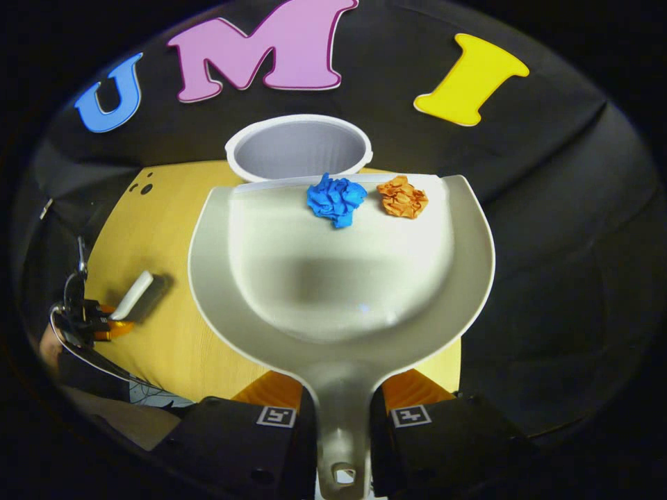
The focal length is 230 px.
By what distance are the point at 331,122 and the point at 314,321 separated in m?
0.40

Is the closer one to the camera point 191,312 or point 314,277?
point 314,277

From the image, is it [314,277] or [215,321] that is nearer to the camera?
[215,321]

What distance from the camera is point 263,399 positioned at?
0.08m

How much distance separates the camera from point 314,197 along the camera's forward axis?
169 mm

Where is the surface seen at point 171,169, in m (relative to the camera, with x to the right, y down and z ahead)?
(-0.617, -0.351, 0.623)

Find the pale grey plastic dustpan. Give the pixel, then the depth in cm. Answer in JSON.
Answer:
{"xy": [340, 292], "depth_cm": 15.5}

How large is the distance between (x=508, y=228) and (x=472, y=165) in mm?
243

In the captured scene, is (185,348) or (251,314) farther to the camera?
(185,348)

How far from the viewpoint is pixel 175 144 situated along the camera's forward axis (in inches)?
18.83

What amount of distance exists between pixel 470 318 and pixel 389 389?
0.202 ft

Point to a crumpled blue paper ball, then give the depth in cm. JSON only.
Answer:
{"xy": [336, 199], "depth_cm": 16.5}

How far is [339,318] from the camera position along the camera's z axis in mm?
146

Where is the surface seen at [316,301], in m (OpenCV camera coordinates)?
(-0.012, 0.042, 0.153)

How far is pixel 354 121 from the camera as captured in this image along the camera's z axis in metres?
0.42

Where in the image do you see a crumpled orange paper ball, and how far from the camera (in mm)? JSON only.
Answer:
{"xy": [403, 196], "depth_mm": 160}

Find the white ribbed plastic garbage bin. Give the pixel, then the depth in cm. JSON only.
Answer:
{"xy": [299, 149], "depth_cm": 42.2}

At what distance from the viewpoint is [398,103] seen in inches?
13.71

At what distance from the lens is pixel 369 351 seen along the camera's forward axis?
0.12 meters

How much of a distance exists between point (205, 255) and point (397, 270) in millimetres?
143

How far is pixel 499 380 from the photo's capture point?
48.7cm
